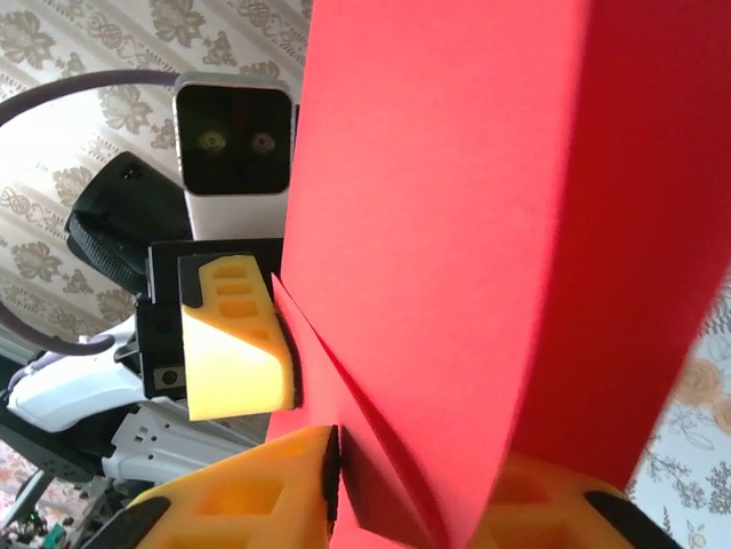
**If I'm looking through this camera, how far away is the surface at 308,239 (centimetres)? Just the number.**
11.2

**Which is nearer in depth, the surface at 272,48 or the surface at 651,507?**
surface at 651,507

**How far is the surface at 29,204 from where the picture was taken (centimetres)? Just the number.**
63.8

**The surface at 168,357 is how far from the camera (centimetres)? Just the number.**
18.8

**what is distance of the surface at 279,97 to the camera
Answer in centimetres. Just the number.**
16.6

**Distance of the surface at 78,313 from the lens (centimetres)? Just the number.**
70.3

